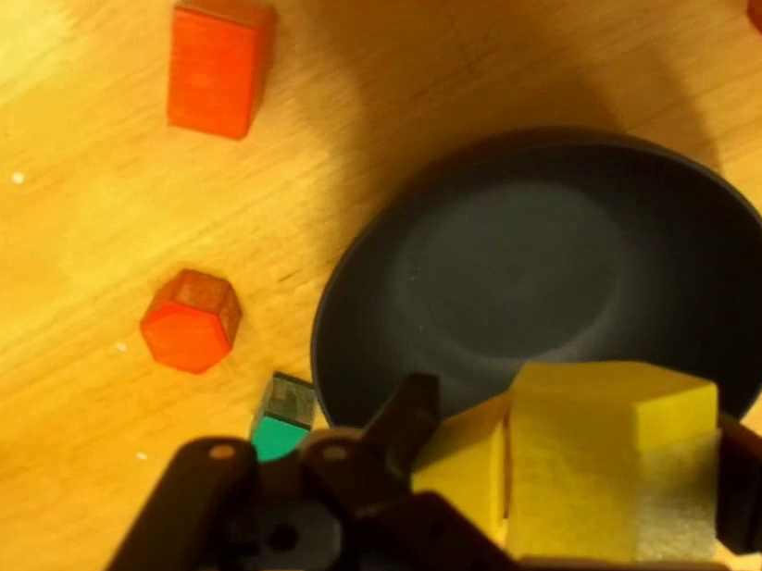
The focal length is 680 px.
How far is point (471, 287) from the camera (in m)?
0.290
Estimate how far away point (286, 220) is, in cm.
28.4
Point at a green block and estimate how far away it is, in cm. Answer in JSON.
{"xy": [283, 419], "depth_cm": 30.4}
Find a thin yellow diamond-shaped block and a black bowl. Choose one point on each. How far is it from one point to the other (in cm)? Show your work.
Thin yellow diamond-shaped block: pixel (608, 484), depth ~ 13.1 cm
Black bowl: pixel (567, 248), depth ~ 28.1 cm
Gap across the image ~ 7.3 cm
Depth gap = 28.1 - 13.1 = 15.0 cm
Straight-line distance = sqrt(gap across the image**2 + depth gap**2) = sqrt(7.3**2 + 15.0**2) = 16.7 cm
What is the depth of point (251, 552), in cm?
11.3
